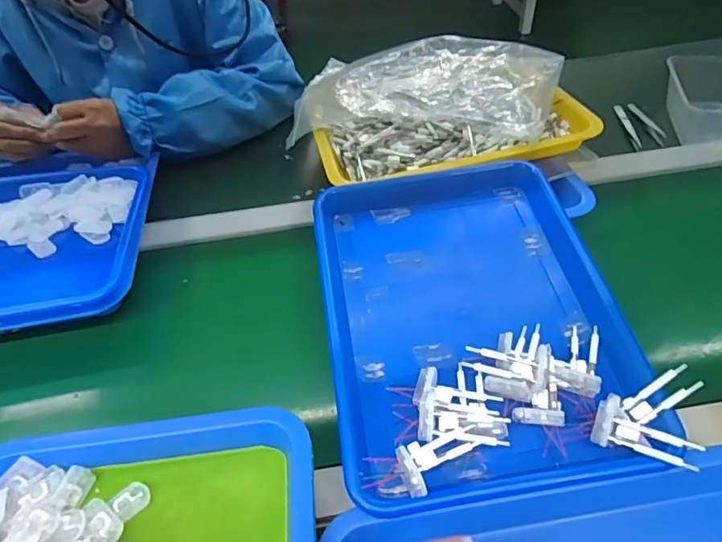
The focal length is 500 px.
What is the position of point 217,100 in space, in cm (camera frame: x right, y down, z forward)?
(-19.9, -23.7, 69.2)

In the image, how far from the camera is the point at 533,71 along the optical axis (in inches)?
25.24

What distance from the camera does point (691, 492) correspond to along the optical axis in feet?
1.200

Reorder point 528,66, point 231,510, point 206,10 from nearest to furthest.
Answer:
point 231,510 → point 528,66 → point 206,10

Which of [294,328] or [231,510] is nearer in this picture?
[231,510]

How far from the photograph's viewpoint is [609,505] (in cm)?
38.6

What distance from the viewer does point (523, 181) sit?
21.13 inches

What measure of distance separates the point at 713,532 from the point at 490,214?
0.329 m

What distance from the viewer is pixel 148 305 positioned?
22.24 inches

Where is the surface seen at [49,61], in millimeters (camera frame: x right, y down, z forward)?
(-473, -318, 756)

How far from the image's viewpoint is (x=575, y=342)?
0.431 m

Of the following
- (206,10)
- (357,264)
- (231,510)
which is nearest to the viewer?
(231,510)

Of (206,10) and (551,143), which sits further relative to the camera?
(206,10)

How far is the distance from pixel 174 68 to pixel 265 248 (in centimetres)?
38.9

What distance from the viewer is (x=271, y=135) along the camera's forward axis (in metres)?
0.754

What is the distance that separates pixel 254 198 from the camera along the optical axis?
2.354ft

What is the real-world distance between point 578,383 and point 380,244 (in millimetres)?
229

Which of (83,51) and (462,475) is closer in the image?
(462,475)

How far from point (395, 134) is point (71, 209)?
39.8cm

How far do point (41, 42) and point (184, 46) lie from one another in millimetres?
213

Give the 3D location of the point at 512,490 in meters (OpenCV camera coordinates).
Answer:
(0.113, 0.164, 0.372)

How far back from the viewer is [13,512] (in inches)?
13.94

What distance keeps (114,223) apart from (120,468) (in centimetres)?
29.5
